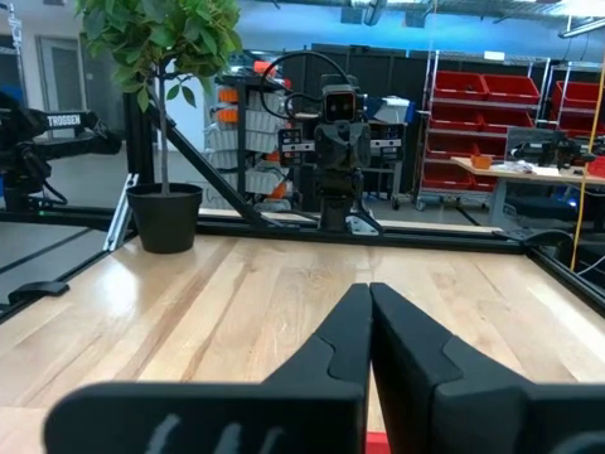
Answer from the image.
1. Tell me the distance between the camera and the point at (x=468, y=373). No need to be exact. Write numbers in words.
Six centimetres.
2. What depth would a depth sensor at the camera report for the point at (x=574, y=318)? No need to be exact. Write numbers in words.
Forty-nine centimetres.
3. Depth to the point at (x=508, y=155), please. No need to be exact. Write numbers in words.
Two hundred forty-five centimetres.
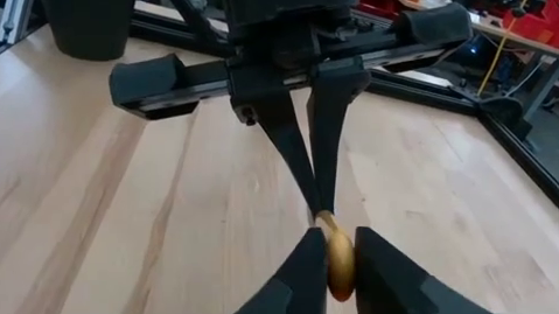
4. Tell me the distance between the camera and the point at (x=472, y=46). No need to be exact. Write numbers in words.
Two hundred eighty-eight centimetres.
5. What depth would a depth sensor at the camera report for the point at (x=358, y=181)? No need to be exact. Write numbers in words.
Forty-one centimetres.
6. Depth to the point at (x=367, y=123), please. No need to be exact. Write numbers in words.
Fifty-three centimetres.
